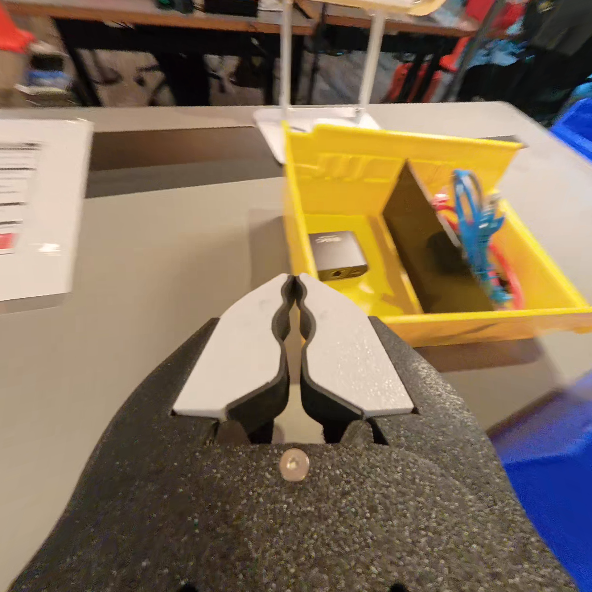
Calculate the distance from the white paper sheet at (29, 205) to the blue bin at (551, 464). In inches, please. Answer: roughly 18.6 in
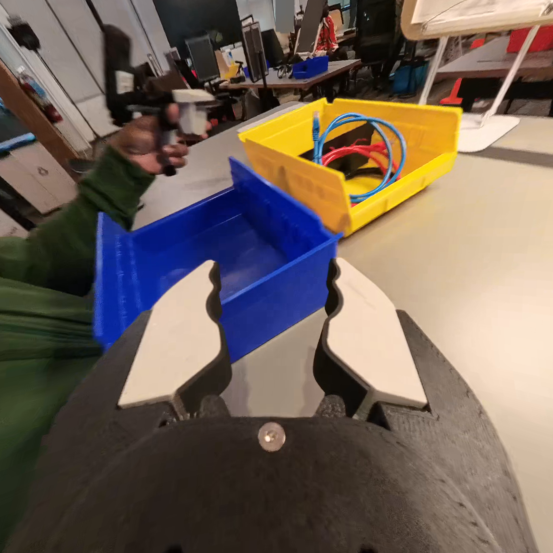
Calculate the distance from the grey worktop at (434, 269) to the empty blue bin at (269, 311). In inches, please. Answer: roughly 8.1 in
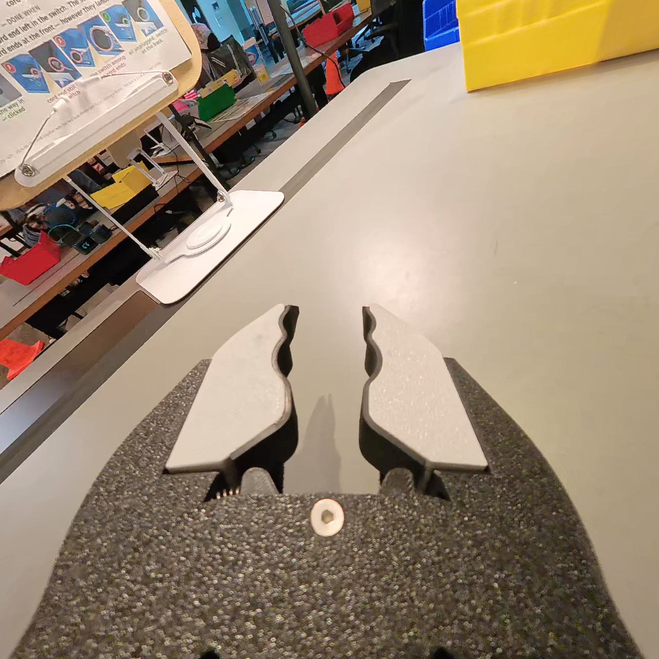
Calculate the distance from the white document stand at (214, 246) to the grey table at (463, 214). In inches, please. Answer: roughly 12.4 in
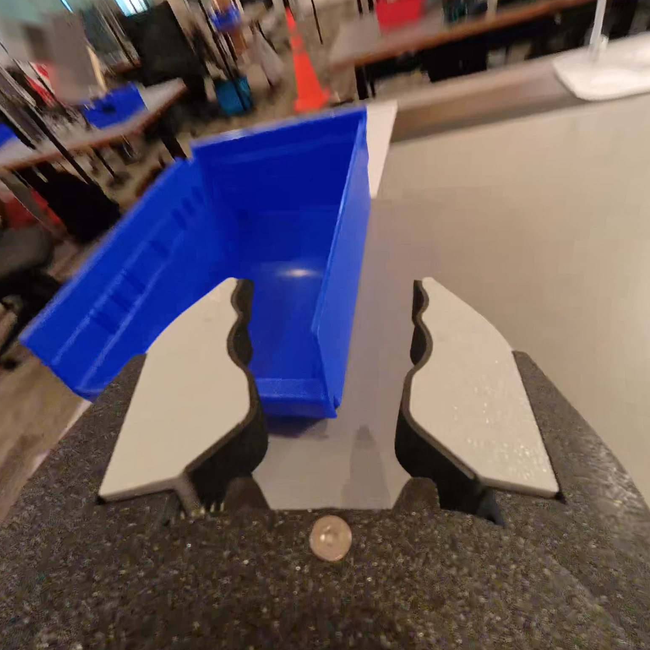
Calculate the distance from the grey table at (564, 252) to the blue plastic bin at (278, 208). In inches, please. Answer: roughly 12.6 in
